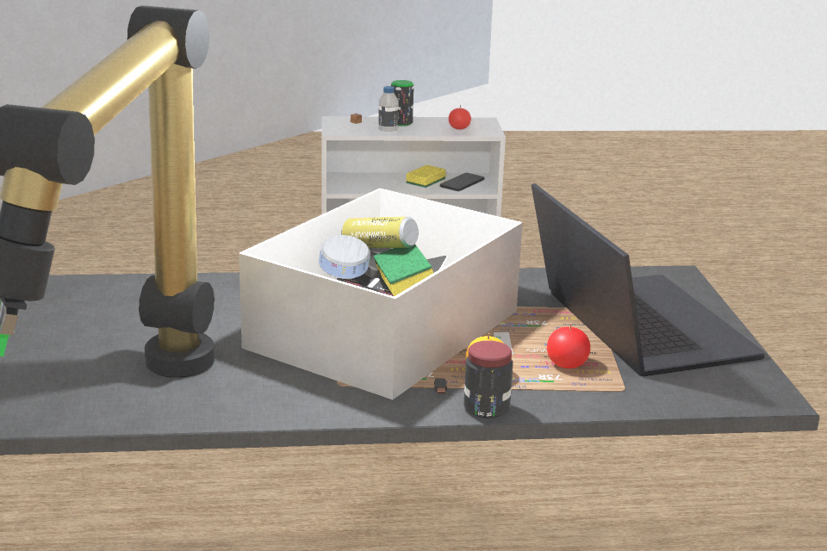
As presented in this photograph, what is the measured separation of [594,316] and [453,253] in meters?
0.29

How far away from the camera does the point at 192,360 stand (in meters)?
1.88

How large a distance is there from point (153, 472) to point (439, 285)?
1.75 m

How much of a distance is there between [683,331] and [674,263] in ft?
9.47

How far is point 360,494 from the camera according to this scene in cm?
328.9

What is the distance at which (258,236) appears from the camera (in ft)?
16.56

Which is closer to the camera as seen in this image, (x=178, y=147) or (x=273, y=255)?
(x=178, y=147)

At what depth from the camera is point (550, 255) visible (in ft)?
7.11

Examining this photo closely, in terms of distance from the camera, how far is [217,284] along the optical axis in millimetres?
2230

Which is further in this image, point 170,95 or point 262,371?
point 262,371

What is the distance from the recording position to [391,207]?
2226 mm

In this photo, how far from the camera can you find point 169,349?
6.218 ft

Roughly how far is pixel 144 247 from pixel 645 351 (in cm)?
326.9

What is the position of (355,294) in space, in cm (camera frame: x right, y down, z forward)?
(-8.8, 2.9, 181.5)

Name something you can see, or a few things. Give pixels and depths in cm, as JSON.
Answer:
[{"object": "sponge", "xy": [402, 268], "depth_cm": 199.2}, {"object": "can", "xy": [382, 231], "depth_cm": 203.4}]

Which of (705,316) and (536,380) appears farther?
(705,316)

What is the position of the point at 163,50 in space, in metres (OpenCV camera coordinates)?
(-0.344, -0.310, 1.653)

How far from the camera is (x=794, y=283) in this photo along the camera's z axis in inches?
186.50
